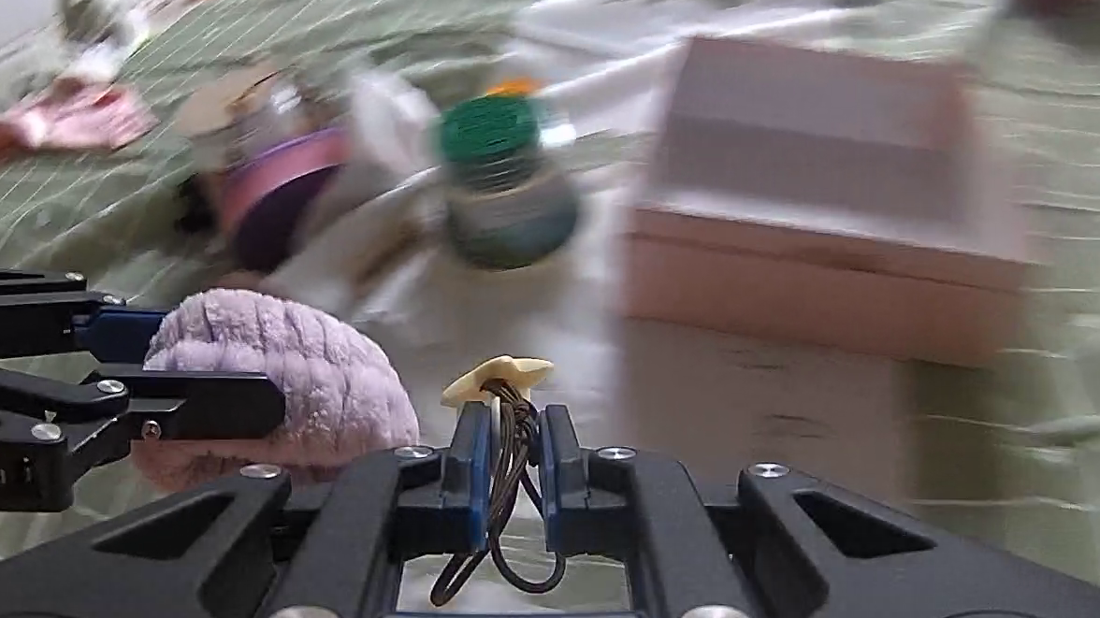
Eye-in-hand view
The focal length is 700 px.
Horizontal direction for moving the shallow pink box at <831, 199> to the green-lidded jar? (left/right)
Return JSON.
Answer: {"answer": "left"}
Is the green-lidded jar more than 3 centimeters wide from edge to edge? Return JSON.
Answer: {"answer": true}
